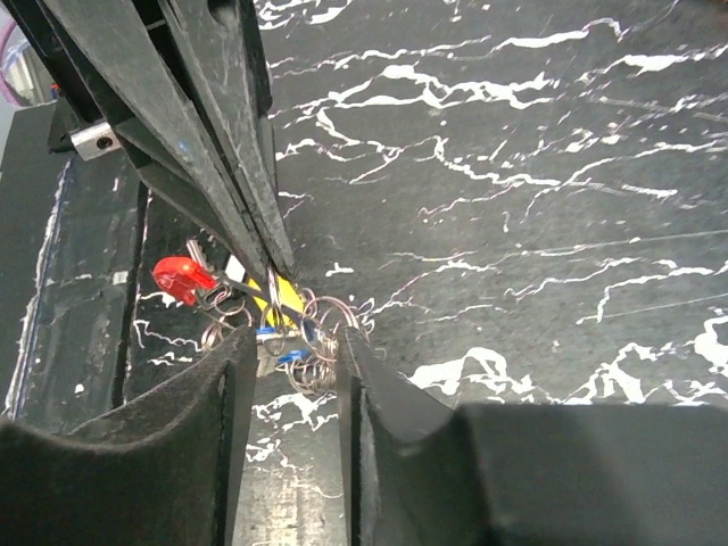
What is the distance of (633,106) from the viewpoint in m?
0.32

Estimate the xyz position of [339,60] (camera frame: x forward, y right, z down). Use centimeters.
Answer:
(37.0, -1.9, -15.9)

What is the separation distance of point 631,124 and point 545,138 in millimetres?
51

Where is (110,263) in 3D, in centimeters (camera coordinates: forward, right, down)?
(31.8, -17.1, -0.7)

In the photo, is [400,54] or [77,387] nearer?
[77,387]

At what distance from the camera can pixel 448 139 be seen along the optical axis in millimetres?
328

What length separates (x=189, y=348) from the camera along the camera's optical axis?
0.934 ft

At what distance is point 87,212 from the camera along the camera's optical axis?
0.34 meters

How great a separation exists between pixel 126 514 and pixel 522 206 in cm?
28.4

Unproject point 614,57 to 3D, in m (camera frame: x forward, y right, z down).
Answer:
(0.341, 0.165, -0.143)

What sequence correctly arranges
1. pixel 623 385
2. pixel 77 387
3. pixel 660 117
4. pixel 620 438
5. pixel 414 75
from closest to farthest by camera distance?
1. pixel 620 438
2. pixel 623 385
3. pixel 77 387
4. pixel 660 117
5. pixel 414 75

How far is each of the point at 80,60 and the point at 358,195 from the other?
19.7 cm

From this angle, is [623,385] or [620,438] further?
[623,385]

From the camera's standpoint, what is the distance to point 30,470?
1.39 inches

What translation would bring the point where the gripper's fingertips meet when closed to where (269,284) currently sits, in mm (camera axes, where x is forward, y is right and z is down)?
(1, -8, -15)

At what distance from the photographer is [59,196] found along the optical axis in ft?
1.13

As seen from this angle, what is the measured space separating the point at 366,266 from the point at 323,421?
0.304 feet

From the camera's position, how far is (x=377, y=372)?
0.10 m

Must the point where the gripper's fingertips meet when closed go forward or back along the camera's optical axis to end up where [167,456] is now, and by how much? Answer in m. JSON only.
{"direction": "back", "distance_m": 0.089}

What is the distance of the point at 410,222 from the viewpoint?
30.5 cm

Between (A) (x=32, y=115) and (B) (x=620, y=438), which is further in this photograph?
(A) (x=32, y=115)

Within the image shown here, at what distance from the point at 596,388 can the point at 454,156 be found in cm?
15.9

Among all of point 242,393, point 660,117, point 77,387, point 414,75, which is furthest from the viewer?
point 414,75

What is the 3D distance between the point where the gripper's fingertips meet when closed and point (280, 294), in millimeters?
17

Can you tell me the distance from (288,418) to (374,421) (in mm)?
199

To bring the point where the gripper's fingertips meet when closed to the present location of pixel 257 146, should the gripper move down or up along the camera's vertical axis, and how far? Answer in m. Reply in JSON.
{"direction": "up", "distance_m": 0.056}

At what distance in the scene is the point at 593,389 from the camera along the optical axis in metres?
0.25
